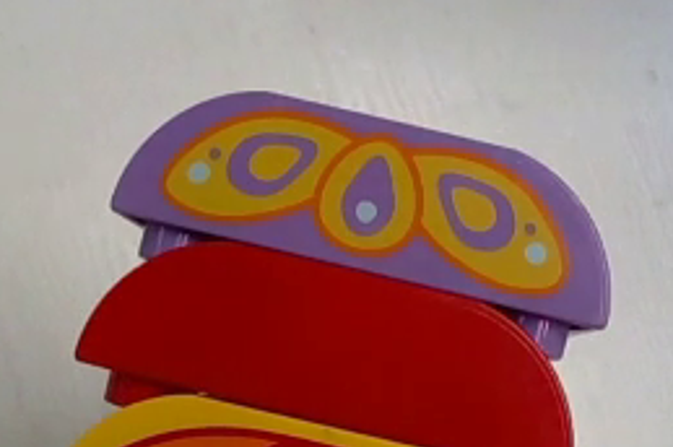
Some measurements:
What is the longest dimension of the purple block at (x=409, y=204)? About 2.3 in
